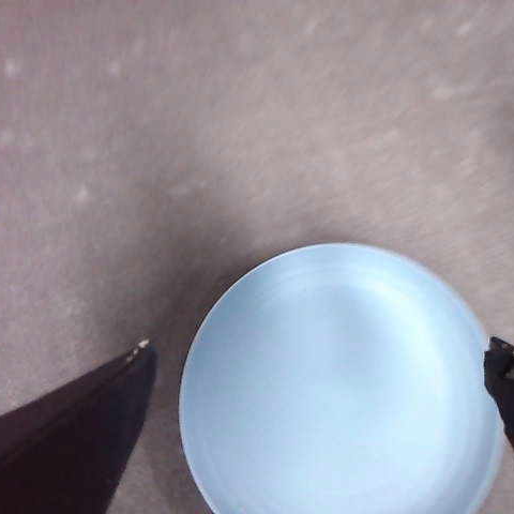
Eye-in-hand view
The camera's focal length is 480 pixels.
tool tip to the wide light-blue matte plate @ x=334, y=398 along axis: 152 millimetres.
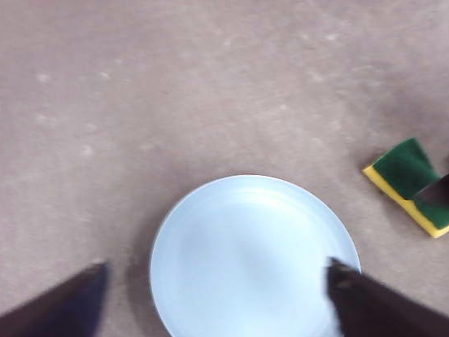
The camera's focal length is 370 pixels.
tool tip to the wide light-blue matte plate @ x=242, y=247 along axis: 229 millimetres.
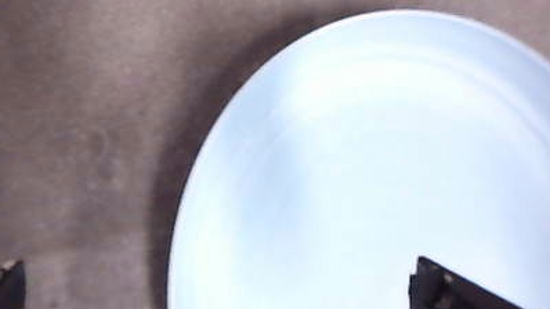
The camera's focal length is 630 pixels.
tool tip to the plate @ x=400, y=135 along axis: 122 millimetres.
